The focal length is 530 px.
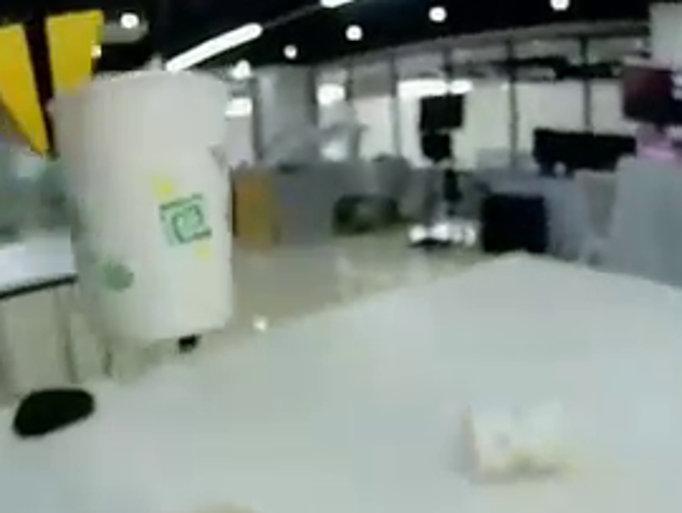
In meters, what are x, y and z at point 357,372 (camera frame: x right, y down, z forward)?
(0.021, 0.139, 0.631)

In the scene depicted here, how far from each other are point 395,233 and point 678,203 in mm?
5049

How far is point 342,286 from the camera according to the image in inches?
160.77

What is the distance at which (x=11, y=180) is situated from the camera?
5.697m

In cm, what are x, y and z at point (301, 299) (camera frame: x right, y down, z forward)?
(-27.5, 30.3, 377.7)

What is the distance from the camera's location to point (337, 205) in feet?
19.645

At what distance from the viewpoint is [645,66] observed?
8.375ft

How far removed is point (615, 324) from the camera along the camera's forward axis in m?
0.761

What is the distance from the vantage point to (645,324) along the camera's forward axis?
75.6 centimetres

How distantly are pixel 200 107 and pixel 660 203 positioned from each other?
44.64 inches

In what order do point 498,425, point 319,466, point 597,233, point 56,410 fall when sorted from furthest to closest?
point 597,233 → point 56,410 → point 319,466 → point 498,425

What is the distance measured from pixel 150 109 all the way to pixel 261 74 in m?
6.525

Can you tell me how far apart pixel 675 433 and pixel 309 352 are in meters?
0.463

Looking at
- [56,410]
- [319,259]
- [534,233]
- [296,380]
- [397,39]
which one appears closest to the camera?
[56,410]

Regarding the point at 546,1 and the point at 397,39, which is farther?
the point at 397,39

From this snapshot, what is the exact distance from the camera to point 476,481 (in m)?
0.404

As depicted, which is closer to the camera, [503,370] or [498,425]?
[498,425]

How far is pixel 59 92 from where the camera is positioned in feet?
0.514

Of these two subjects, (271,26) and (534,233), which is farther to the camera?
(271,26)

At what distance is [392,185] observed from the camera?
20.334ft

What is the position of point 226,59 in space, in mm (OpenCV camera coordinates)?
(-1358, -2449, 6168)

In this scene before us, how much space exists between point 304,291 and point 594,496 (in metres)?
3.607

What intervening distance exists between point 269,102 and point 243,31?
958 mm
